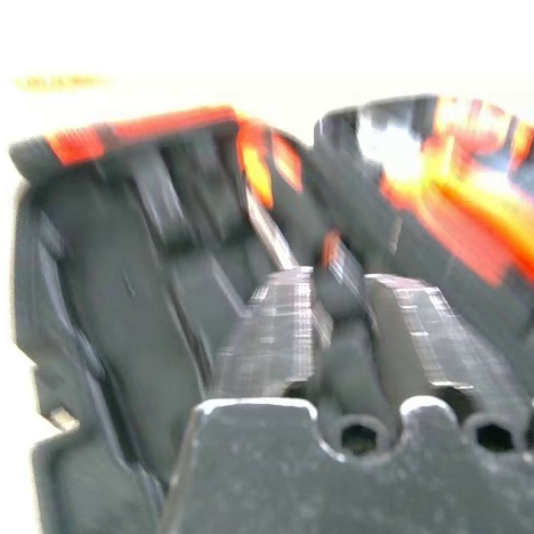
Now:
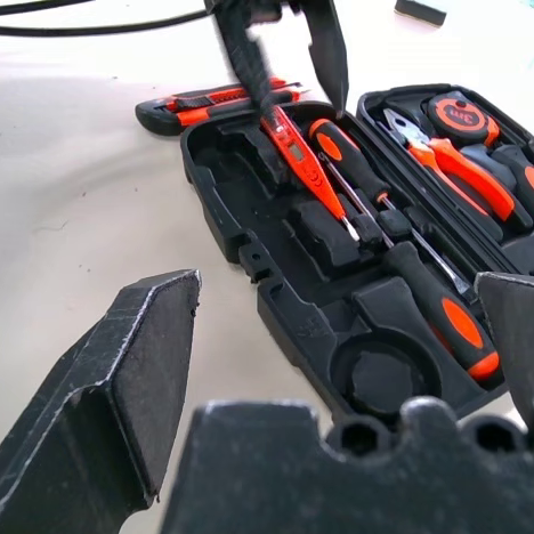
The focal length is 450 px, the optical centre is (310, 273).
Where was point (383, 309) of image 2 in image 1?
hidden
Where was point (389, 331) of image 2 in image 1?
hidden
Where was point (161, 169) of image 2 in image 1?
hidden
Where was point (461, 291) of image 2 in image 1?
hidden
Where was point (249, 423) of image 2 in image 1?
on the gripper
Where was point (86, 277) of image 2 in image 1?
out of view
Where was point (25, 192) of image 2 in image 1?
out of view
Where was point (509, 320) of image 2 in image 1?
on the gripper
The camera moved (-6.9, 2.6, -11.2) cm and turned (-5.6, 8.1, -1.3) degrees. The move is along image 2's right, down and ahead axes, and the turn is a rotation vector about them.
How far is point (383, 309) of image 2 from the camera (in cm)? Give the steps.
Same point in image 1: hidden, so can't triangulate
Depth by eye: about 24.6 cm
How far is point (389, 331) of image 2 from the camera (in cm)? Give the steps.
Same point in image 1: hidden, so can't triangulate
Depth by eye: about 23.9 cm
